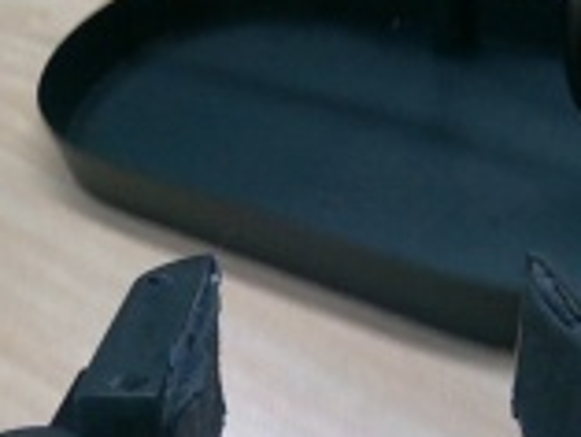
Estimate how far point (135, 264) lies from point (286, 190) in the physical scene. Answer in millimetres. Reply in plain English.
Point (286, 190) and point (135, 264) sit about 63 mm from each other.
Which is closest to the camera between point (135, 264) and point (242, 12)? Reply in plain English.
Between point (242, 12) and point (135, 264), the nearer to the camera turns out to be point (135, 264).
Let me know how far beyond point (527, 209) point (31, 205) sits along the viewing direction. Answer in millimetres. Reply in plain English.
The camera's distance to point (31, 205) is greater than its distance to point (527, 209) by 56 mm.
Check whether the distance from the camera to point (423, 401) exceeds 160 mm.
yes
Is point (579, 153) out past 690 mm from the camera?
no
What distance is there between point (527, 209) and point (423, 401), in millimetres? Reply in plain English.
The real-world distance between point (527, 209) and point (423, 401) is approximately 85 mm.
How far off is point (579, 153) from point (242, 12), in millimetres? Reply in plain English.
distance from point (242, 12) to point (579, 153) is roughly 186 mm
